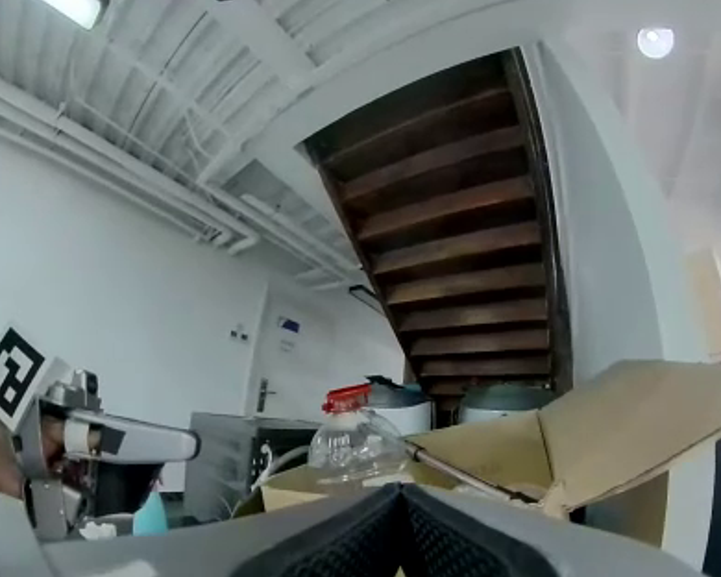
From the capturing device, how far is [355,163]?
5.646 ft

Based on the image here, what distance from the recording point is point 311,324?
128.57 inches

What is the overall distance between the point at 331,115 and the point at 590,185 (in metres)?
1.239

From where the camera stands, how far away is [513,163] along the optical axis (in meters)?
1.334

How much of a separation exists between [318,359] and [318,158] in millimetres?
2203

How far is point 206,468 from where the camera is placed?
81.1cm

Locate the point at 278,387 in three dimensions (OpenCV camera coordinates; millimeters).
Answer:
(-865, 979, 2713)

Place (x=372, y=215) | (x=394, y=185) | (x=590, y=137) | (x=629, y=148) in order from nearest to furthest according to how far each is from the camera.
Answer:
1. (x=629, y=148)
2. (x=590, y=137)
3. (x=394, y=185)
4. (x=372, y=215)

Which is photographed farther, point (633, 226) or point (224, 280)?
point (224, 280)

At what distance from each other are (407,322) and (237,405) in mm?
1701

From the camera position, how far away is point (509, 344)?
1.833 meters

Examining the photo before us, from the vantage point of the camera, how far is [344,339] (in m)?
3.617

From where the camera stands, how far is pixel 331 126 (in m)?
1.727

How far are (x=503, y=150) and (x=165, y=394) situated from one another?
276.0 centimetres

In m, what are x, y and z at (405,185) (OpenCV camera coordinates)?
(0.253, -0.610, 1.637)

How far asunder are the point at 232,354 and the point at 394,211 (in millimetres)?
1851

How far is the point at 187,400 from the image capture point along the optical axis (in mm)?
2012

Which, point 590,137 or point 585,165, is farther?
point 585,165

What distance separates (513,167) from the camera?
1356 mm

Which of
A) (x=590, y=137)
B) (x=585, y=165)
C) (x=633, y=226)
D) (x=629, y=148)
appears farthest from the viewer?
(x=585, y=165)

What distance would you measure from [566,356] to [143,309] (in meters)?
3.249

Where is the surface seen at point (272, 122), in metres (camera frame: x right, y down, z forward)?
(-0.489, -0.913, 1.480)

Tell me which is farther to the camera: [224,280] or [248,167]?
[224,280]
